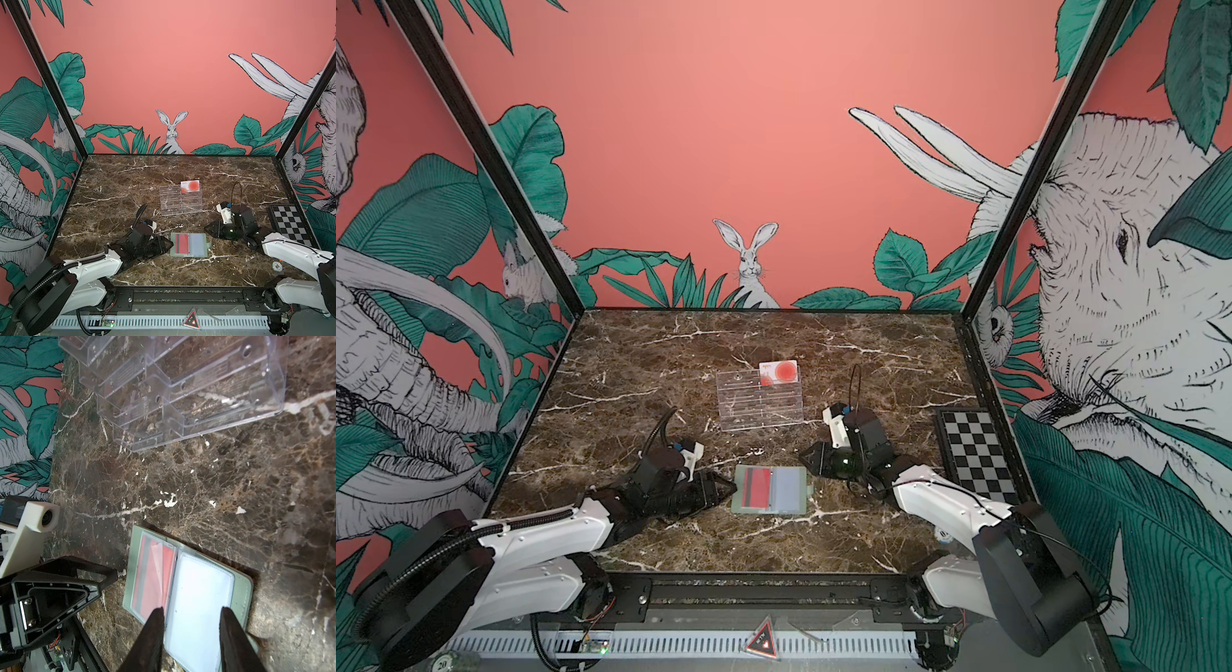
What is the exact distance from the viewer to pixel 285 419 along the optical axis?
128mm

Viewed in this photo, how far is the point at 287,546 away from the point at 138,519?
0.182 meters

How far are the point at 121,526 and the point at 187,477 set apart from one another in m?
0.137

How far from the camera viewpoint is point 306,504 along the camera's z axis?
11.4 centimetres

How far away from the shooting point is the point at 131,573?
239 mm

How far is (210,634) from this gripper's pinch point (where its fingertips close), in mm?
80

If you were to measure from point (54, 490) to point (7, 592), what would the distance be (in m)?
0.419

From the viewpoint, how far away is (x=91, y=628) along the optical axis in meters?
0.338

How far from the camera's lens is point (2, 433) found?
1.913ft

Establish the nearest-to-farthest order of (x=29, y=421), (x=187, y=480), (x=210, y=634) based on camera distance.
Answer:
(x=210, y=634)
(x=187, y=480)
(x=29, y=421)

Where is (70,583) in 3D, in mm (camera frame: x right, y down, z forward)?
(-102, 80, 212)

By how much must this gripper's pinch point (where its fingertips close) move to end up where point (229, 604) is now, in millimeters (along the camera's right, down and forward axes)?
(38, 20, 48)

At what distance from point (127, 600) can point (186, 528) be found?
125 millimetres

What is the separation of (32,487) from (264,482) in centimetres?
70.5

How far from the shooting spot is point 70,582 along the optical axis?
0.689 feet

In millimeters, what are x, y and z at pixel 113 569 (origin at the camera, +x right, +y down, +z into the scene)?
(-73, 85, 265)

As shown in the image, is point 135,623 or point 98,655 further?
point 98,655

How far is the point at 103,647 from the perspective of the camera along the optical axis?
301 millimetres

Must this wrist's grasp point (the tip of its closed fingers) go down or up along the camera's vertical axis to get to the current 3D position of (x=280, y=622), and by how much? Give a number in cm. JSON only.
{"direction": "down", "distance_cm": 2.3}

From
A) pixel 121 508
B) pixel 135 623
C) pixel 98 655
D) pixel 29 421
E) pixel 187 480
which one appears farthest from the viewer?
pixel 29 421

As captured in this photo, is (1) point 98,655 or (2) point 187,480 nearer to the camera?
(2) point 187,480

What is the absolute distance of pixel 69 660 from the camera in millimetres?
374

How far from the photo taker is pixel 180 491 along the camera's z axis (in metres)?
0.202

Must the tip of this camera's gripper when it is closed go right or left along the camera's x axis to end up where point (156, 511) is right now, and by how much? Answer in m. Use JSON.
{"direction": "left", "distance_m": 0.022}

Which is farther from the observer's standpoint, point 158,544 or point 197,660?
point 158,544

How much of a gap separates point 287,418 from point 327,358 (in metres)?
0.037

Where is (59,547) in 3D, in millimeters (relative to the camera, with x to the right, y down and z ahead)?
(-266, 103, 504)
